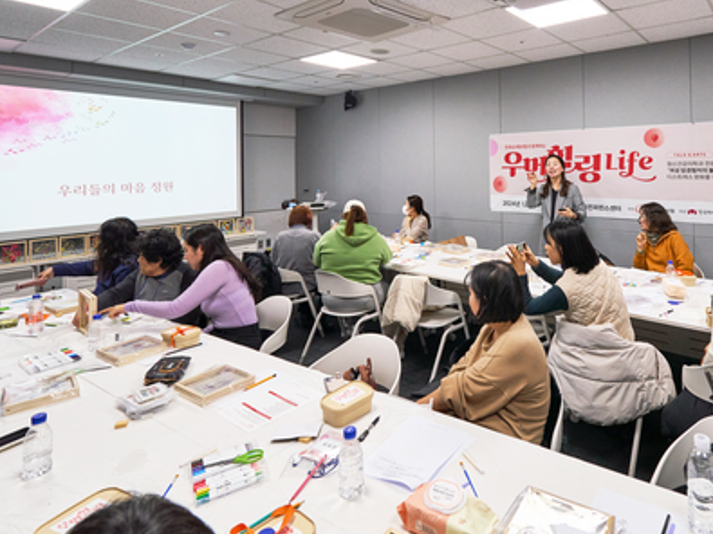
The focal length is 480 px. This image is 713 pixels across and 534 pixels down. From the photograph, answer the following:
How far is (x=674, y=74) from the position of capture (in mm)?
4077

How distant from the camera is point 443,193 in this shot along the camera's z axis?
21.3 feet

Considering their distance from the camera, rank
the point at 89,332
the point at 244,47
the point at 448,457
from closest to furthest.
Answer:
the point at 448,457
the point at 89,332
the point at 244,47

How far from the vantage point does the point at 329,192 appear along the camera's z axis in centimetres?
827

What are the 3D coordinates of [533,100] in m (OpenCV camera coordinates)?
(2.11, -1.98, 5.31)

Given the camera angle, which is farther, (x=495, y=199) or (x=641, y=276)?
(x=495, y=199)

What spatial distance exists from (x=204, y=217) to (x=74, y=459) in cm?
614

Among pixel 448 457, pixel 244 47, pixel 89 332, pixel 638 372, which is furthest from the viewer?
pixel 244 47

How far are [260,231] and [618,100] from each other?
18.7ft

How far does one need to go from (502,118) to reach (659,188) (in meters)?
2.11

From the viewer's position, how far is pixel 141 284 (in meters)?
3.45

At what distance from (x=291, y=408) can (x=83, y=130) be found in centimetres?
579

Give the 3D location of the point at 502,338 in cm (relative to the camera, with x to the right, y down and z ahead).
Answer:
(57, 27, 176)

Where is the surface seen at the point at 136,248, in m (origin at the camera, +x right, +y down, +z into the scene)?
(-1.43, -0.13, 3.68)

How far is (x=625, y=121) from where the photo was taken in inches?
177

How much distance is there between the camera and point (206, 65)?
5.95 meters

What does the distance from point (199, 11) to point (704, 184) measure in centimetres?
464

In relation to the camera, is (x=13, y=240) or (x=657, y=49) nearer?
(x=657, y=49)

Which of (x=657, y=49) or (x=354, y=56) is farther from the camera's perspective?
(x=354, y=56)

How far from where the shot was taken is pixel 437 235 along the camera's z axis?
662 cm

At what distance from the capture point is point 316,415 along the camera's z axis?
1784 millimetres

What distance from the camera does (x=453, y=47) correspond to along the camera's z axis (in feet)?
15.4

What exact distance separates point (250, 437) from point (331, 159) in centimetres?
689
